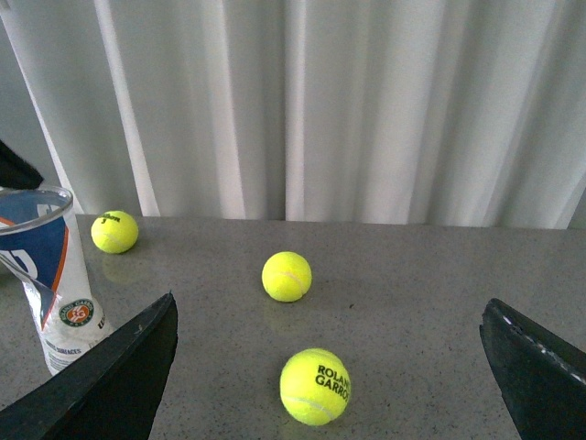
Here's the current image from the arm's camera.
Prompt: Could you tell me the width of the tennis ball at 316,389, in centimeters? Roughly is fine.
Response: 7 cm.

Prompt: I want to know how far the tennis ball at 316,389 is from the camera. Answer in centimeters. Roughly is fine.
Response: 33 cm.

